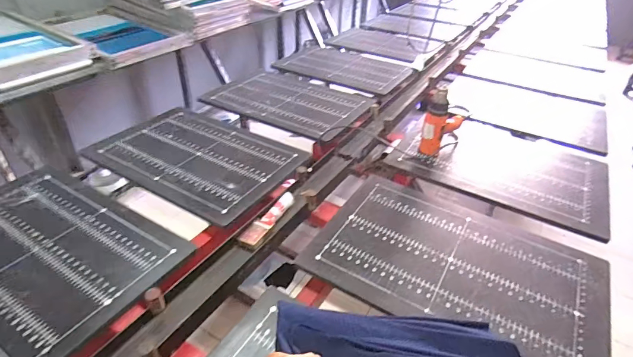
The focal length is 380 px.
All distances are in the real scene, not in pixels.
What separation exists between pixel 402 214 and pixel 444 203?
0.504ft

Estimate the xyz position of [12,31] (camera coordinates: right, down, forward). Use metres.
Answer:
(-1.417, -0.684, 1.764)

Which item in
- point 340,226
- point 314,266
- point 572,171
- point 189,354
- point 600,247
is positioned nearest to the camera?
point 189,354

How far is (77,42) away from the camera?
1.704 metres

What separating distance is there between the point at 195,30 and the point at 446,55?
1.455m

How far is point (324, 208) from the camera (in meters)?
1.035

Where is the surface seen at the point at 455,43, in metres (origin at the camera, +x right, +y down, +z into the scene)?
(0.850, -0.821, 2.312)

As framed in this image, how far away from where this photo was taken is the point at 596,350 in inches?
27.51

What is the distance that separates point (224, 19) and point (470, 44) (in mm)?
1585

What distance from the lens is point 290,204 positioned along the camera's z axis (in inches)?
38.27

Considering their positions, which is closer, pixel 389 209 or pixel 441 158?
pixel 389 209

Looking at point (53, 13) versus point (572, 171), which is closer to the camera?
point (572, 171)

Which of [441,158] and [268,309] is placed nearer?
[268,309]

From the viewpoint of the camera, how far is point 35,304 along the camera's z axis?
0.761 m

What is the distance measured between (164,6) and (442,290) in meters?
1.999

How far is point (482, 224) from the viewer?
0.976 meters

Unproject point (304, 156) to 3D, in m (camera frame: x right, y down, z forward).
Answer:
(-0.037, -0.069, 1.203)

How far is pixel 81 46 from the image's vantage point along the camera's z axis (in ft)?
5.503

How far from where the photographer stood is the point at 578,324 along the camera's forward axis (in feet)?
2.438

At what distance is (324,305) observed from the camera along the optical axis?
0.810m

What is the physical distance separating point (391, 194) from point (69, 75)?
1.532 metres

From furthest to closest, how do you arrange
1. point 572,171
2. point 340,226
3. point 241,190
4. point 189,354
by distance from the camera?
1. point 572,171
2. point 241,190
3. point 340,226
4. point 189,354

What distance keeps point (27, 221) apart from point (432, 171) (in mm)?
1104
